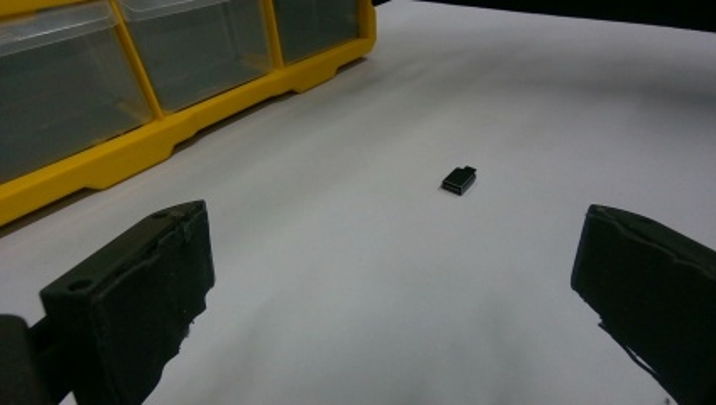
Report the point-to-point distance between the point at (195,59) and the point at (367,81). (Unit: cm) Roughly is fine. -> 17
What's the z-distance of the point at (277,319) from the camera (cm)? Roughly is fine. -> 17
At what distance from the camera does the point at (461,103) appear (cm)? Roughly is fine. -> 33
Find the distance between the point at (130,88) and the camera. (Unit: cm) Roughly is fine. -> 25
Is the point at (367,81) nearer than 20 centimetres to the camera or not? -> no
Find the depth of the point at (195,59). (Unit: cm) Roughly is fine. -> 28
